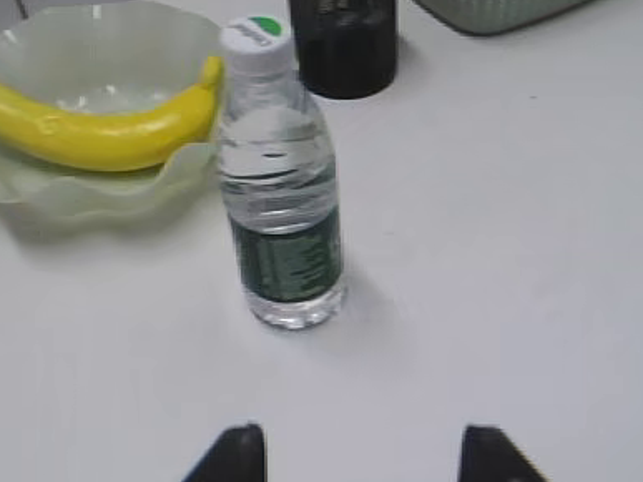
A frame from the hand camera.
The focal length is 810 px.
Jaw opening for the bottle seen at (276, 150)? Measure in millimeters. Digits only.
53
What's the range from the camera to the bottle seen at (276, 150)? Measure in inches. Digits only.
14.6
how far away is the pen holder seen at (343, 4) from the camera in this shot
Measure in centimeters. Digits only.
55.4
